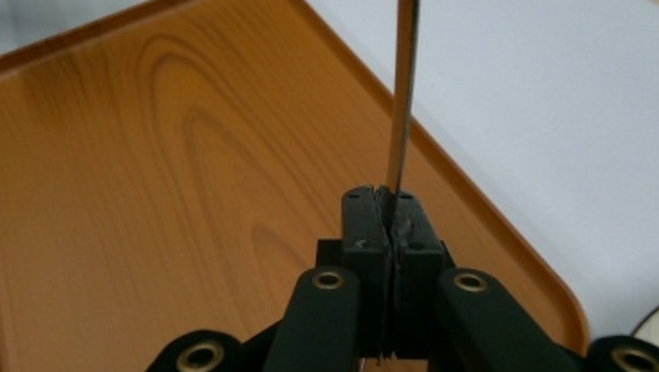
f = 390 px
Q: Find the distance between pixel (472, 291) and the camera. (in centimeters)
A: Its depth is about 6.7 centimeters.
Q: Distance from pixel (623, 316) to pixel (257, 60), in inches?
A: Approximately 11.0 inches.
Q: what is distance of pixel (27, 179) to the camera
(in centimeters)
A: It's 26.1 centimeters away.
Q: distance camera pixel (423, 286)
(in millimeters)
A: That's 77 millimeters.
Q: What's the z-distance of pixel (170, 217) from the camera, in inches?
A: Maybe 9.4 inches.
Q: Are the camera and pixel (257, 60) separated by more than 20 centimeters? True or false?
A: true
